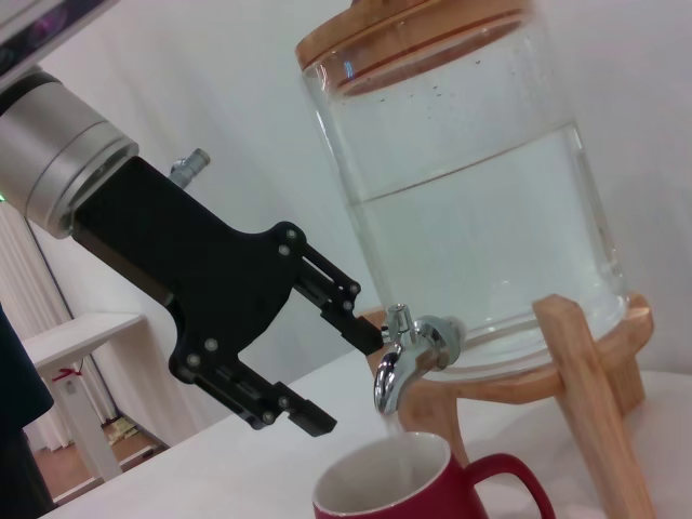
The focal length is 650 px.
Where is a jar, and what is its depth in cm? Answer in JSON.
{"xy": [448, 123], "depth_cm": 36.8}
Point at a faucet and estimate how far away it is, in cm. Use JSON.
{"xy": [426, 345], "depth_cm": 39.2}
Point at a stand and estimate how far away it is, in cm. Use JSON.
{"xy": [591, 377], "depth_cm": 35.1}
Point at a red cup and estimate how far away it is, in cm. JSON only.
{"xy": [407, 476], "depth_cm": 40.8}
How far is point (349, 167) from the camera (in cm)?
40.1
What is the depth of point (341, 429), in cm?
68.4
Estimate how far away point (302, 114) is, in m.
0.864
